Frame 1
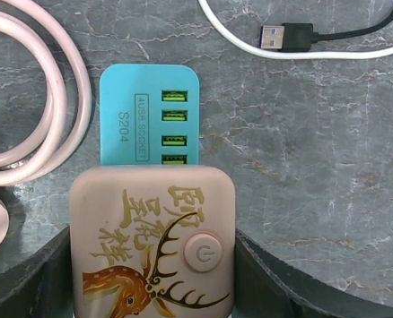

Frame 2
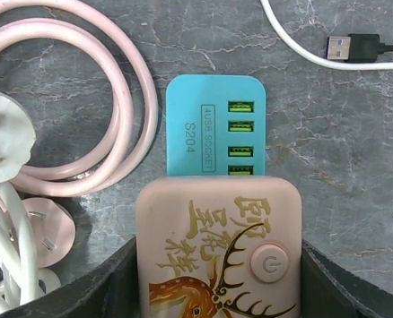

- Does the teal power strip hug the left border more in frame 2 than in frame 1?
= no
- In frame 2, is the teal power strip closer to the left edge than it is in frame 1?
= no
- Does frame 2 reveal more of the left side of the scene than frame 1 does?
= yes
